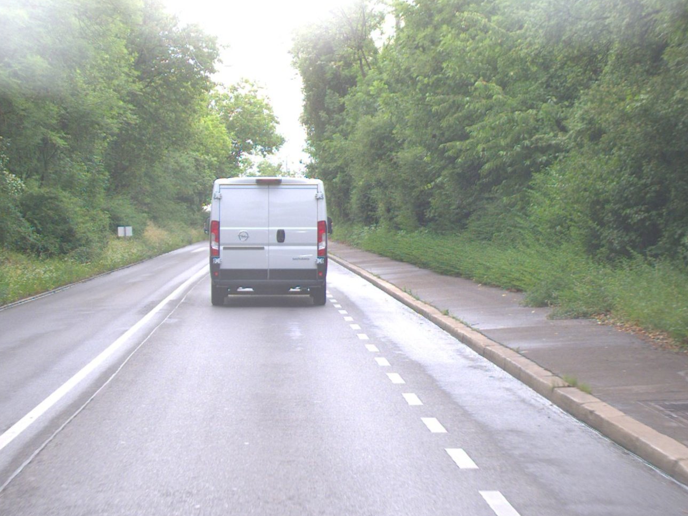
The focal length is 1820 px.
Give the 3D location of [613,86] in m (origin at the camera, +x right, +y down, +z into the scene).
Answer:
(4.28, -2.72, 29.17)

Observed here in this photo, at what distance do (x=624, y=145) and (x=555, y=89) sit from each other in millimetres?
7470

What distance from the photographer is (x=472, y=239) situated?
45492 millimetres

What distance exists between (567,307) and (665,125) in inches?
122

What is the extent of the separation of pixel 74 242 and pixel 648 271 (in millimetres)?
31019

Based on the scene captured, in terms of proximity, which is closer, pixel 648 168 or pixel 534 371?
pixel 534 371

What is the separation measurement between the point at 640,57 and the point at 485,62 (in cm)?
726

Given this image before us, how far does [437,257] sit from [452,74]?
212 inches

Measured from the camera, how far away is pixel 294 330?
25.4 metres

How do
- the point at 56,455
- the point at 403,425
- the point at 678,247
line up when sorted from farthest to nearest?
1. the point at 678,247
2. the point at 403,425
3. the point at 56,455

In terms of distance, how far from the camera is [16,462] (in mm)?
11902

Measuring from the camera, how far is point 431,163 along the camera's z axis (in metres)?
51.5

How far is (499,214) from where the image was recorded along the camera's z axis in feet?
138

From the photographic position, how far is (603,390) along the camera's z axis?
603 inches

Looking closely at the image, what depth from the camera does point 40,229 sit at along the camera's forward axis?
4679 cm

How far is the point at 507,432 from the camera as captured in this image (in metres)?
13.9

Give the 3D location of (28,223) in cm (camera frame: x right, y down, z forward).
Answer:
(-807, -88, 4647)

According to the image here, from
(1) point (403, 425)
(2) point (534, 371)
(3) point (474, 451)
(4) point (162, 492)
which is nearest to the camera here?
(4) point (162, 492)

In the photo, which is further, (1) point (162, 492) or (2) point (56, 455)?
(2) point (56, 455)

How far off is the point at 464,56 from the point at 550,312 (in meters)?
16.5

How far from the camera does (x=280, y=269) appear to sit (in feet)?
100

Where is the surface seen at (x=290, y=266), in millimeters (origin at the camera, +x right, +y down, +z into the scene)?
(-894, 140, 30582)

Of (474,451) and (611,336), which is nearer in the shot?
(474,451)
